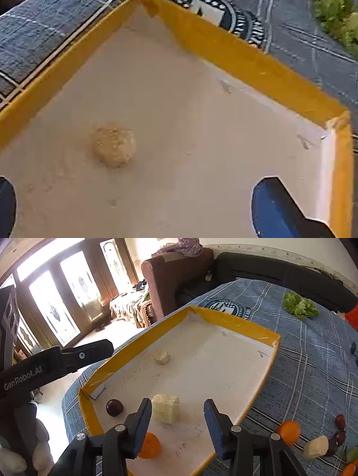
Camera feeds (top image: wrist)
grip width for the small pale ball located at (x=113, y=145) (inches): 1.2
